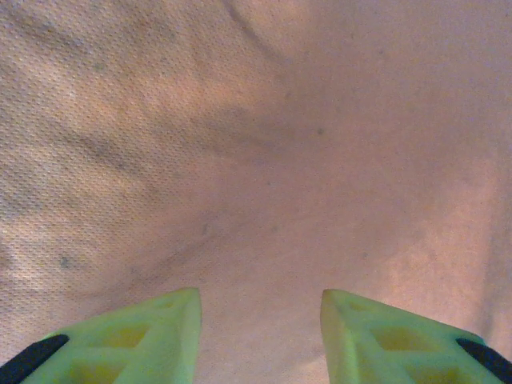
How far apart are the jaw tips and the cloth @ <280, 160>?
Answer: About 6.8 centimeters.
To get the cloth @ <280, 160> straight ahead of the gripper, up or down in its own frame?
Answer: Up.
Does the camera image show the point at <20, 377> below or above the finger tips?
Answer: Below.
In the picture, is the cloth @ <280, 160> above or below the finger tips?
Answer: Above.
